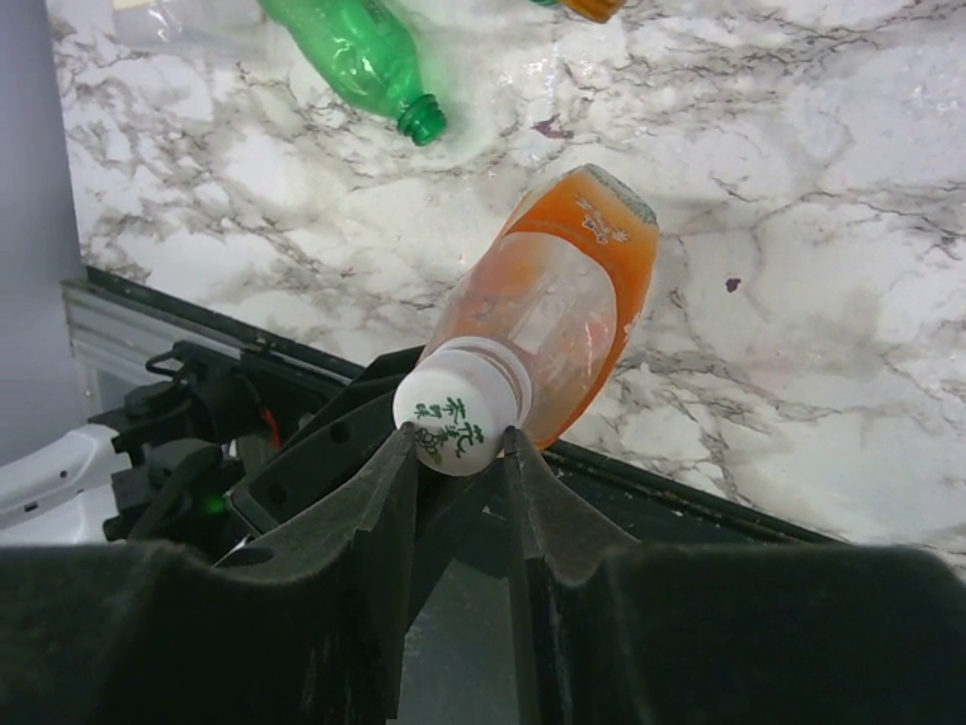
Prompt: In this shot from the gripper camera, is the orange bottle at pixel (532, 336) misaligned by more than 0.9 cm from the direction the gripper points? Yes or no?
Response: yes

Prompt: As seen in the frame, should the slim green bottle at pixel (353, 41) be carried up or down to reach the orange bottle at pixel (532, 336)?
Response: down

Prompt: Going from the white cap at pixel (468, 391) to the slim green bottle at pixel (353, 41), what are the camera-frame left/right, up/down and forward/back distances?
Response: 7.7 cm to the left, 20.4 cm up, 21.4 cm forward

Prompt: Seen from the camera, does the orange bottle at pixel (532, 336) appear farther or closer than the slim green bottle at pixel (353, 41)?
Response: closer

